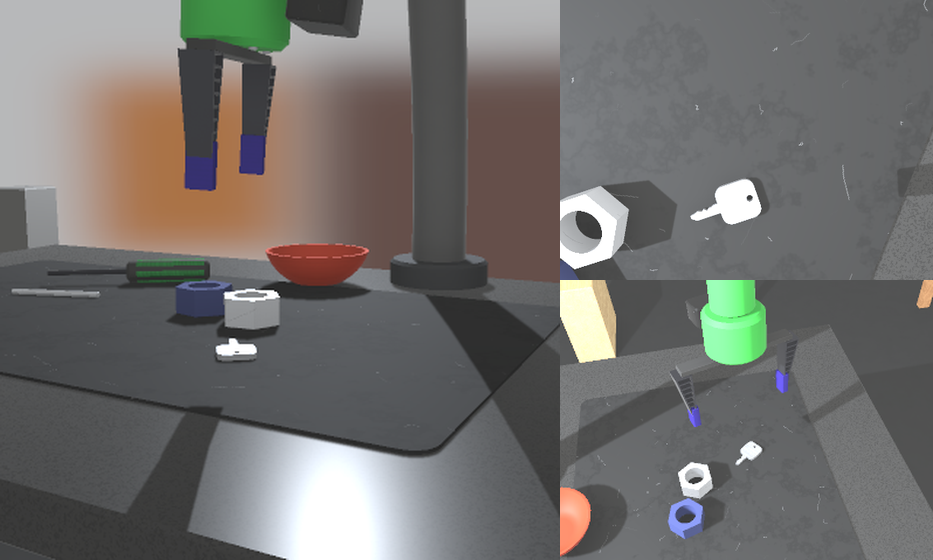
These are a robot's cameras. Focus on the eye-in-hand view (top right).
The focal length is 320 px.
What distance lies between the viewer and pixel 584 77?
7.19 inches

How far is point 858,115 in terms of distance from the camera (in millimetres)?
191

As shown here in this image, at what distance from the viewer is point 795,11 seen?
185 millimetres

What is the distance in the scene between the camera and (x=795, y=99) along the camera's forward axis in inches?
7.42

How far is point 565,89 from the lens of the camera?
183 mm

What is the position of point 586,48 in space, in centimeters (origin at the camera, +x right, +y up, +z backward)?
(-9.2, 5.2, -18.2)

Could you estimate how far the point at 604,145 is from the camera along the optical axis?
186mm

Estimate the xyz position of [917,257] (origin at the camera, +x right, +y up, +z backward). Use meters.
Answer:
(0.107, -0.074, -0.202)

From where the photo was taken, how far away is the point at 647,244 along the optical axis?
0.632ft

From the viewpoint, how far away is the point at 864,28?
0.187m

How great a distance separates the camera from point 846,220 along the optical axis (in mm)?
196

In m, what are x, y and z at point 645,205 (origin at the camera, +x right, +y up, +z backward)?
(-0.062, -0.040, -0.190)

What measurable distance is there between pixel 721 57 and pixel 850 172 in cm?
10.2
